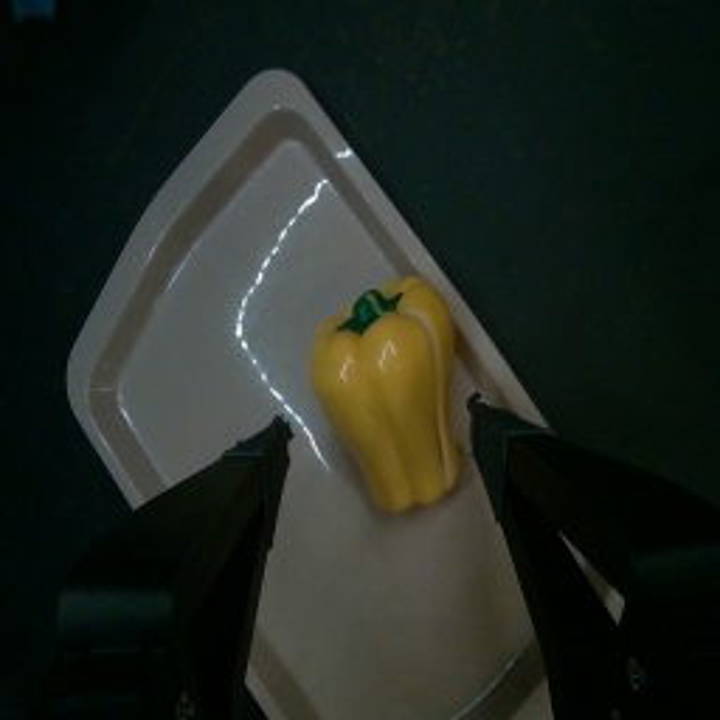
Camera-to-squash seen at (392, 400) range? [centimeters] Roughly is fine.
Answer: In this image, the depth of the squash seen at (392, 400) is roughly 15cm.
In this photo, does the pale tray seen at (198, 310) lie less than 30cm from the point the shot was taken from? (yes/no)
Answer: Yes.
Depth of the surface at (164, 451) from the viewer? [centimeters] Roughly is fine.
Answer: The surface at (164, 451) appears at a camera distance of 20cm.
